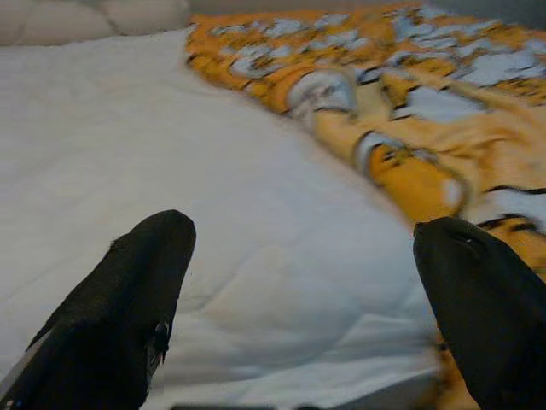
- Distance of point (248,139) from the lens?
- Somewhere near 54.2 centimeters.
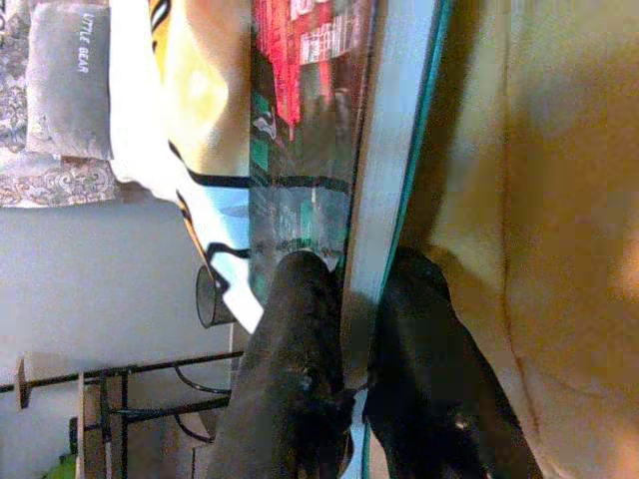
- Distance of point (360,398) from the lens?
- Somewhere near 7.7 centimeters.
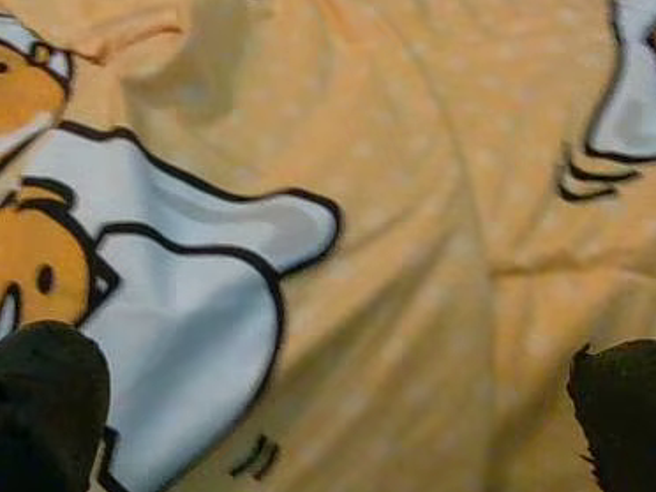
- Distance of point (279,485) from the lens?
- Somewhere near 31.2 centimeters.
